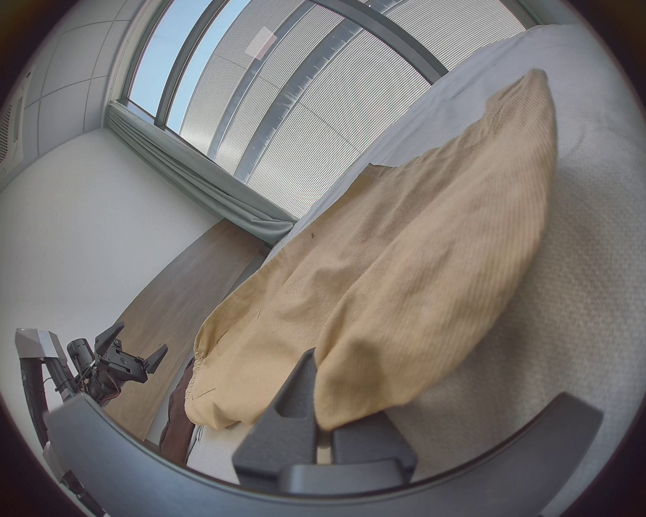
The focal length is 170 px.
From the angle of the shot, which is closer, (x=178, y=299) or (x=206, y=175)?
(x=178, y=299)

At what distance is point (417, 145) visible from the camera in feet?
0.631

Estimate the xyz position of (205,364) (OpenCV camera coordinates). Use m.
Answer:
(-0.202, 0.181, 0.238)

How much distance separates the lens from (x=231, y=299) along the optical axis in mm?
269

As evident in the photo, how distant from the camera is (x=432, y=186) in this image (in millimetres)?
87

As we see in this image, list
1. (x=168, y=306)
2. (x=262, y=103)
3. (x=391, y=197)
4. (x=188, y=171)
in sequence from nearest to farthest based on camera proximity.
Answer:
(x=391, y=197) < (x=168, y=306) < (x=262, y=103) < (x=188, y=171)

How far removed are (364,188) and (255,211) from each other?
1087mm

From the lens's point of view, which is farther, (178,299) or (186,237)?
(186,237)

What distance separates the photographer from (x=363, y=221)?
0.128 meters

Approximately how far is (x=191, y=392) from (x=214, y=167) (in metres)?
1.274

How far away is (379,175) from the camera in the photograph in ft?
0.659

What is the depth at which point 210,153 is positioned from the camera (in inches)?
41.59

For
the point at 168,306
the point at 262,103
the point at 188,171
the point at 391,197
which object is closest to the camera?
the point at 391,197

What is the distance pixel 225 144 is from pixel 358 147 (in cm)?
91.5

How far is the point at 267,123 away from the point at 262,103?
0.456ft

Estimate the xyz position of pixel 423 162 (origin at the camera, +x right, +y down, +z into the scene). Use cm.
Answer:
(7.3, -6.9, 10.4)

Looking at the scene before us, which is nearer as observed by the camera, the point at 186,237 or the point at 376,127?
the point at 376,127

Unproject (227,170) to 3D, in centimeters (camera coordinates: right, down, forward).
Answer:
(-70.0, -66.0, 111.9)

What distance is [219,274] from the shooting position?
987 millimetres

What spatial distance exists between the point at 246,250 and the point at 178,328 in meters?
0.685

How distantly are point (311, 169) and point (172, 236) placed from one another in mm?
1018

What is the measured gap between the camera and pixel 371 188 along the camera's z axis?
0.202 m

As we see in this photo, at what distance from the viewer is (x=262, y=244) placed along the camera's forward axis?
4.348ft
